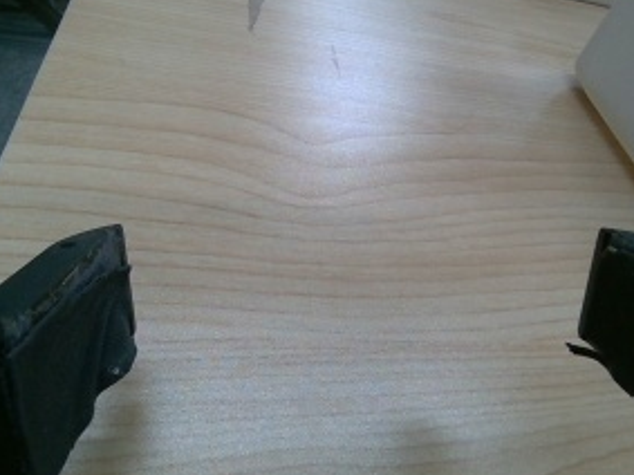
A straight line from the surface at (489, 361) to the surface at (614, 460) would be 4.5 cm long.
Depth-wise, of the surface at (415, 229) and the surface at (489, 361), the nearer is the surface at (489, 361).
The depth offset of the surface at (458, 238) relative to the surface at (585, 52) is -8.1 cm.
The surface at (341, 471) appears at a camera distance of 12.7 cm.
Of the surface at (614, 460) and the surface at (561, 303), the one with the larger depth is the surface at (561, 303).
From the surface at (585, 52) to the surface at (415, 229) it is 17.0 cm.
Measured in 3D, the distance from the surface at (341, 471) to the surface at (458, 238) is 9.9 cm.
